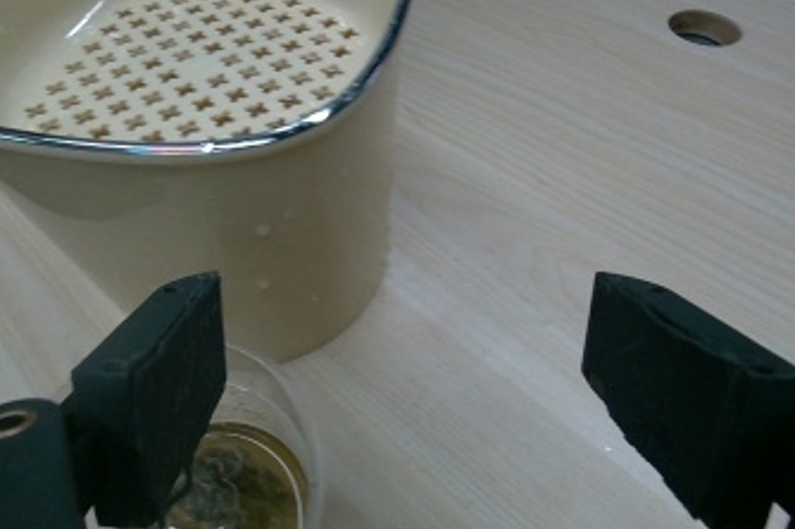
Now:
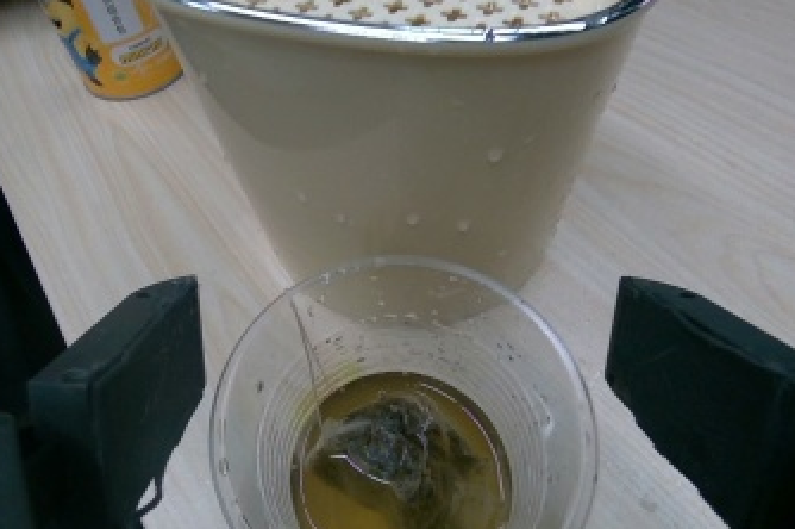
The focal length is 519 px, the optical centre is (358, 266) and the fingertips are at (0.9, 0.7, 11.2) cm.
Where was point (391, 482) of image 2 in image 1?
[210, 528]
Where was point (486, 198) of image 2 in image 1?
[274, 262]
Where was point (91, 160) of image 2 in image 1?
out of view
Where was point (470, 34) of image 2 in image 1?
[196, 148]
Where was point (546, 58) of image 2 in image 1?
[269, 159]
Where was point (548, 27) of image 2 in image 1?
[262, 136]
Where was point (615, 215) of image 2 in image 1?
[442, 239]
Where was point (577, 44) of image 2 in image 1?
[292, 146]
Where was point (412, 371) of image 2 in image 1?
[228, 421]
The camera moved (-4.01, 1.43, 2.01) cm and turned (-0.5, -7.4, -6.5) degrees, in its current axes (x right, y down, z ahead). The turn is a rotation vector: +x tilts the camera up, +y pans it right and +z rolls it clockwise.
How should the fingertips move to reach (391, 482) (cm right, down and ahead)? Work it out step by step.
Same point in image 1: (210, 528)
Lens distortion: small
With the camera's turn undone = (210, 528) rotated by (0.5, 7.4, 6.5) degrees = (253, 500)
Disparity in x = 253 - 391 = -138 px
Pixels from centre = 253 - 358 = -105 px
Depth = (focal length · move right - pixels from centre · move ahead) / disparity = (519 · (-4.01) - (-105) · 2.01) / (-138) = (-2081.19 - (-211.05)) / (-138) = -1870.14 / (-138) = 13.6 cm
Right of the camera = (x - centre x) · depth / focal length = (391 - 358) · 13.6 / 519 = 0.9 cm
Down from the camera = (y - centre y) · depth / focal length = (482 - 266) · 13.6 / 519 = 5.7 cm
Offset = (right, down, depth) - fingertips = (0.9, 5.7, 13.6) - (0.9, 0.7, 11.2) = (0.0, 5.0, 2.4) cm
Is that point where the fingertips would close? no
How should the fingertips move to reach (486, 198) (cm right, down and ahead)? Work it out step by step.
Same point in image 1: (274, 262)
Lens distortion: small
With the camera's turn undone = (274, 262) rotated by (0.5, 7.4, 6.5) degrees = (343, 252)
Disparity in x = 343 - 486 = -143 px
Pixels from centre = 343 - 358 = -15 px
Depth = (focal length · move right - pixels from centre · move ahead) / disparity = (519 · (-4.01) - (-15) · 2.01) / (-143) = (-2081.19 - (-30.15)) / (-143) = -2051.04 / (-143) = 14.3 cm
Right of the camera = (x - centre x) · depth / focal length = (486 - 358) · 14.3 / 519 = 3.5 cm
Down from the camera = (y - centre y) · depth / focal length = (198 - 266) · 14.3 / 519 = -1.9 cm
Offset = (right, down, depth) - fingertips = (3.5, -1.9, 14.3) - (0.9, 0.7, 11.2) = (2.6, -2.6, 3.1) cm
Is that point where the fingertips would close? no
